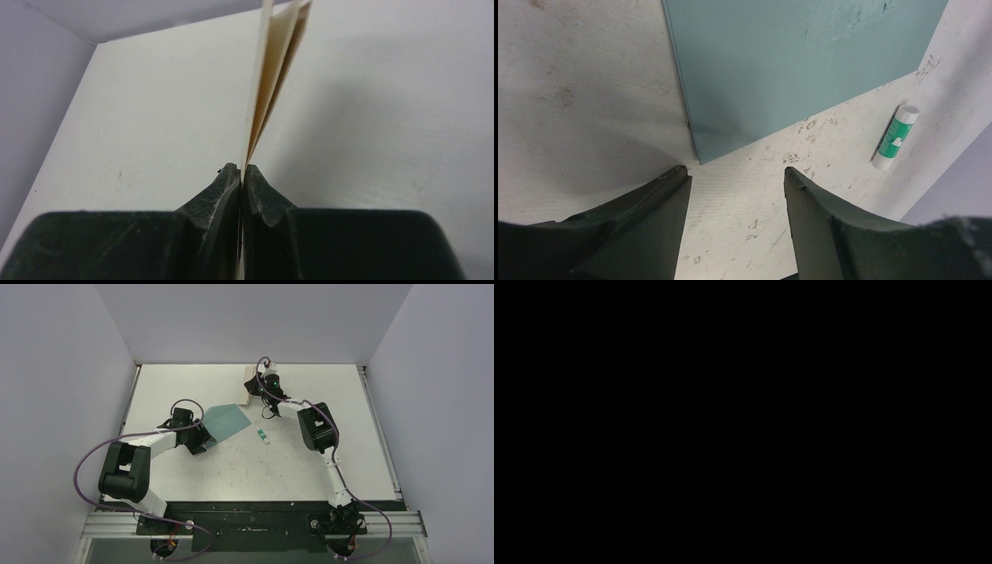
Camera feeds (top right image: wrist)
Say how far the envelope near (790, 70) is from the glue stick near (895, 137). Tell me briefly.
About 7.2 inches.

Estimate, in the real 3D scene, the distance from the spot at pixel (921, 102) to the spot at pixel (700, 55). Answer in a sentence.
The distance is about 11.2 inches.

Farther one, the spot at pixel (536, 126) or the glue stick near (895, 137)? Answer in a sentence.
I think the glue stick near (895, 137).

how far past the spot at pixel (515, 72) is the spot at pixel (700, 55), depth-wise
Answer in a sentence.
The spot at pixel (700, 55) is 1.2 inches farther back.

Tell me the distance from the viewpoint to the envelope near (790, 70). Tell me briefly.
5.9 inches, roughly.

